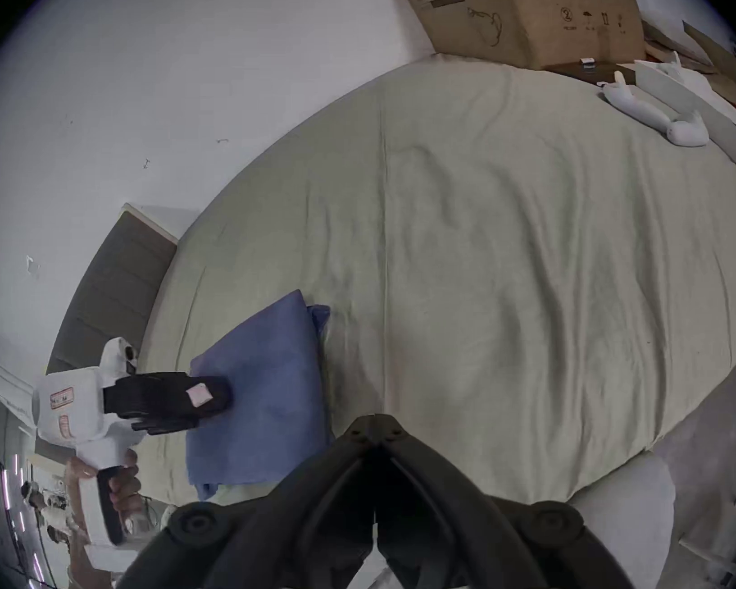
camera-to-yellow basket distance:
no yellow basket in this image
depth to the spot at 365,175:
0.359 metres
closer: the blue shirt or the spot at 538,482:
the spot at 538,482
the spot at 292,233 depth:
0.379 metres
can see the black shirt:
no
